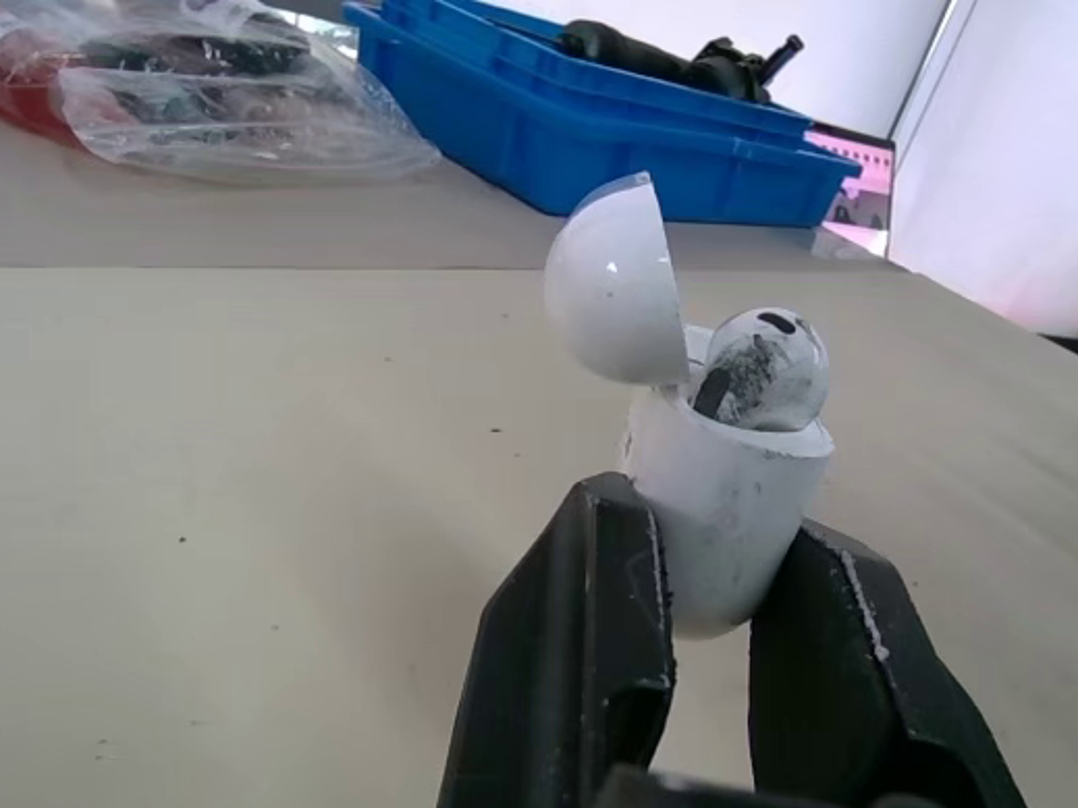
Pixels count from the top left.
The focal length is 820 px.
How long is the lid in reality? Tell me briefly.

Looks like 1.9 cm.

